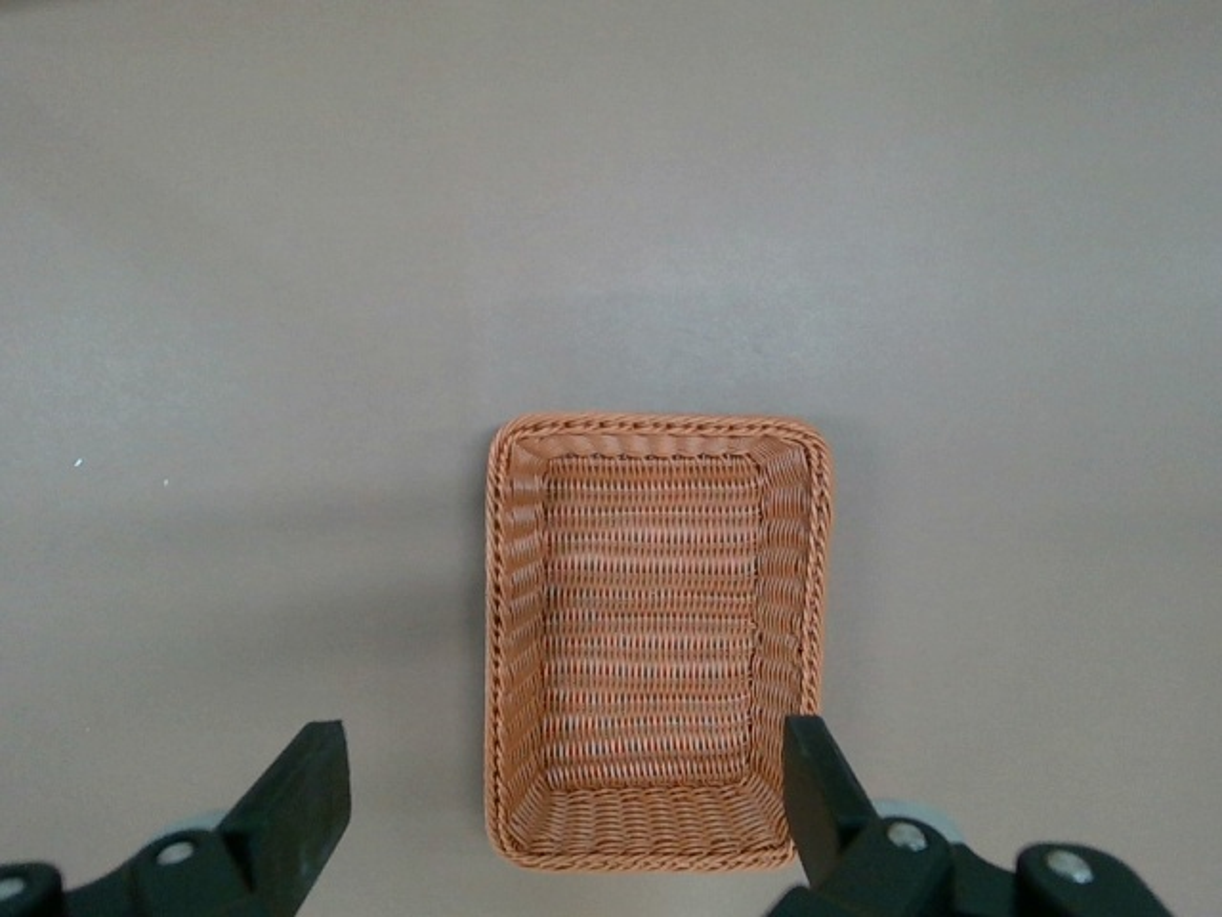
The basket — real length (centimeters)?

Approximately 33 centimetres.

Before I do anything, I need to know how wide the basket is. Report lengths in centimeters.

Approximately 24 centimetres.

